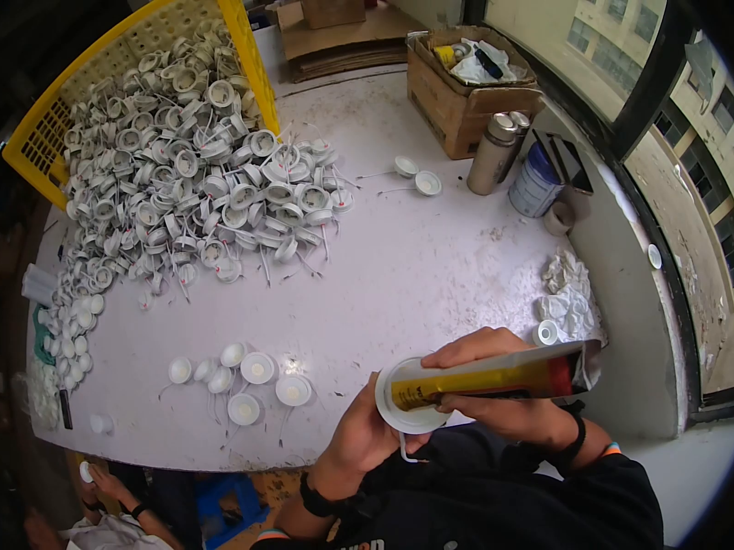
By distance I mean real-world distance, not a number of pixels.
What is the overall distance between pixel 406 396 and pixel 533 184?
662mm

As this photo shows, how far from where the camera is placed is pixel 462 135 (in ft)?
2.220

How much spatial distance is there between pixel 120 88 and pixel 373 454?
1.127 meters

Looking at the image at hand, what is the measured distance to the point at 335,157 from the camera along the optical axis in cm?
76.7

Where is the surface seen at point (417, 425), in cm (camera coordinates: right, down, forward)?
(4.4, 12.6, 20.9)

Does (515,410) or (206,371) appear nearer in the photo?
(515,410)

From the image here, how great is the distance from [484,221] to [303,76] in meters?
0.939

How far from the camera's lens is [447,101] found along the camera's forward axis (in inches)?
24.17

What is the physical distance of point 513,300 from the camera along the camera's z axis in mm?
627

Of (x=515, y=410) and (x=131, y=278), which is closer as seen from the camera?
(x=515, y=410)

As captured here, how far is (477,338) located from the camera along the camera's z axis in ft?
0.541

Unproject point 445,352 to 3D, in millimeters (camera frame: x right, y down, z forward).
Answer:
(52, 51, 176)

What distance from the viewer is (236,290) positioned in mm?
652

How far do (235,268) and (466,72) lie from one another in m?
0.824

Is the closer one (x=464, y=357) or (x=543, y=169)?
(x=464, y=357)

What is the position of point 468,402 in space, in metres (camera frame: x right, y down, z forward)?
(0.065, 0.081, 0.157)

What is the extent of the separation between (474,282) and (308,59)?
1.097m

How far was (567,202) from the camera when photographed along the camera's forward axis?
646 millimetres

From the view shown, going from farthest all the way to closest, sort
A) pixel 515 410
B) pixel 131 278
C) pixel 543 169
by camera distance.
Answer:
pixel 131 278
pixel 543 169
pixel 515 410

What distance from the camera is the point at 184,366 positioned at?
1.836ft

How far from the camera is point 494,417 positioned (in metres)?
0.159

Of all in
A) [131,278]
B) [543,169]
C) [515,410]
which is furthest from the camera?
[131,278]

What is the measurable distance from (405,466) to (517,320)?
0.443 m
